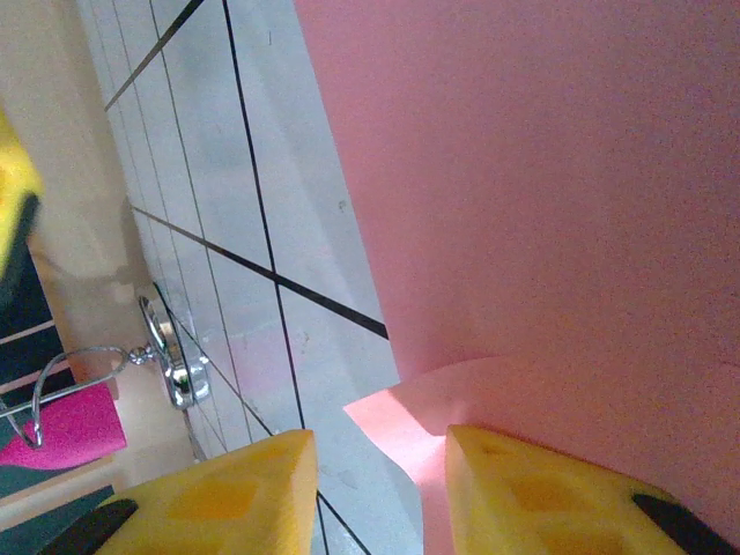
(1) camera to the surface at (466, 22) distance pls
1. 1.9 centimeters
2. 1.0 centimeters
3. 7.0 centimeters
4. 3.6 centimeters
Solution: 3. 7.0 centimeters
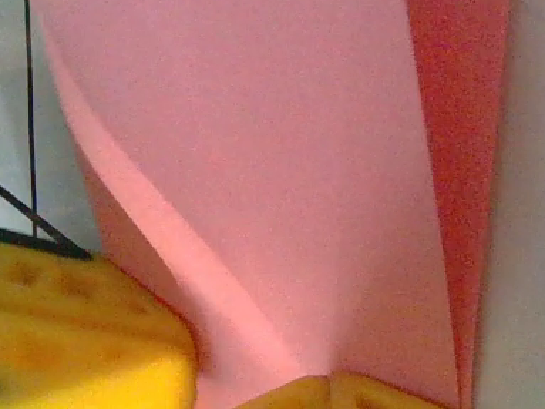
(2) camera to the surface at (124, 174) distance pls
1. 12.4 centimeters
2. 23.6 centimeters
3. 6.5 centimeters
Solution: 1. 12.4 centimeters
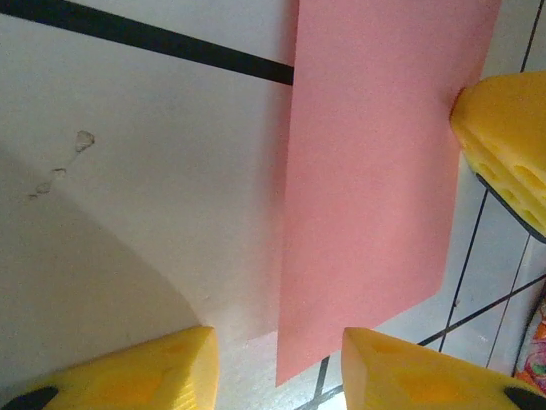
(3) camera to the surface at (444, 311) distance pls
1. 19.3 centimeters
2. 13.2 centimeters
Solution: 1. 19.3 centimeters
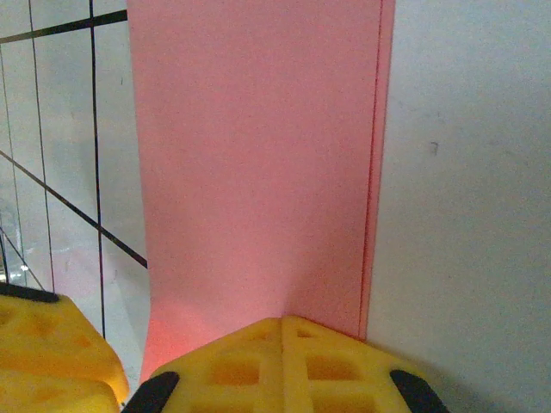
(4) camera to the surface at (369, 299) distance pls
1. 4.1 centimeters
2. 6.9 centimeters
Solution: 2. 6.9 centimeters
